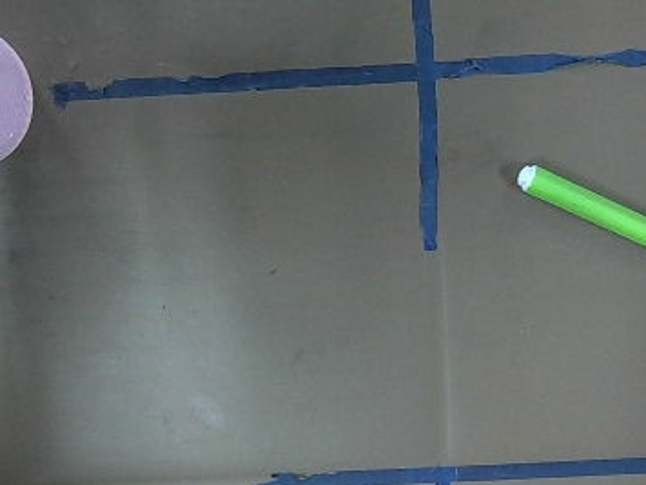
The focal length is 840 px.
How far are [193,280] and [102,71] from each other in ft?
0.420

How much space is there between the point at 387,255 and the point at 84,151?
18.2cm

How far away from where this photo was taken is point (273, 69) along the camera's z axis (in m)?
0.469

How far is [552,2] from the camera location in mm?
445

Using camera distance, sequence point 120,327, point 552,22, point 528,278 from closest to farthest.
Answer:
1. point 552,22
2. point 528,278
3. point 120,327

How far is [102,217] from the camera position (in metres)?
0.495

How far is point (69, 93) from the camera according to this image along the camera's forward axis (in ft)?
1.585

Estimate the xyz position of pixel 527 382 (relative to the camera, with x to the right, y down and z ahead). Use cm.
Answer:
(12.0, 8.2, 48.8)

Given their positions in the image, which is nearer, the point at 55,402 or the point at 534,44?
the point at 534,44

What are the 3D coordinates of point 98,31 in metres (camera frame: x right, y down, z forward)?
(-0.124, -0.117, 0.475)

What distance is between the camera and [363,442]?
506 millimetres

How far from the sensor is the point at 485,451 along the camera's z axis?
1.638 feet

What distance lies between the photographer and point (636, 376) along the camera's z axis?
481mm

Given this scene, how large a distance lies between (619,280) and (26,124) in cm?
34.7

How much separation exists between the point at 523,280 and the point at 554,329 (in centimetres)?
3.5

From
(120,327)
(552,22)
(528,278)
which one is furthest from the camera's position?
(120,327)

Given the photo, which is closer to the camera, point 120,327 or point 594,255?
point 594,255

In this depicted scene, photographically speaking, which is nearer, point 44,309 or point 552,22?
point 552,22

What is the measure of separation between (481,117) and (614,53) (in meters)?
0.080

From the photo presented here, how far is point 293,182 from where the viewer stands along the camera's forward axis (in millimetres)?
480

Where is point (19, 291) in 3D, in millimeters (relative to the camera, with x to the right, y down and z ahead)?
(-176, 28, 510)

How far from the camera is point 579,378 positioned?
0.485 m

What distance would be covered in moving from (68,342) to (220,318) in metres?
0.092
